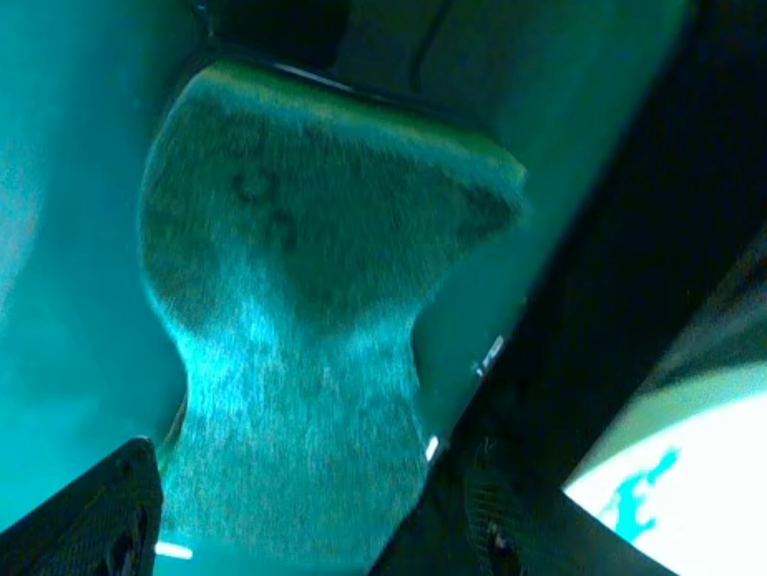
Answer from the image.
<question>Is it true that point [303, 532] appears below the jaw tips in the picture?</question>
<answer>Yes.</answer>
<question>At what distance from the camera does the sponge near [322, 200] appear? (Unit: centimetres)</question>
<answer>9.5 centimeters.</answer>
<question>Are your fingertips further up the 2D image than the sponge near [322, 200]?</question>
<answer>No.</answer>
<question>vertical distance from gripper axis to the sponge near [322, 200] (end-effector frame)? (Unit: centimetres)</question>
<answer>Moving 4.3 centimeters up aligns it.</answer>
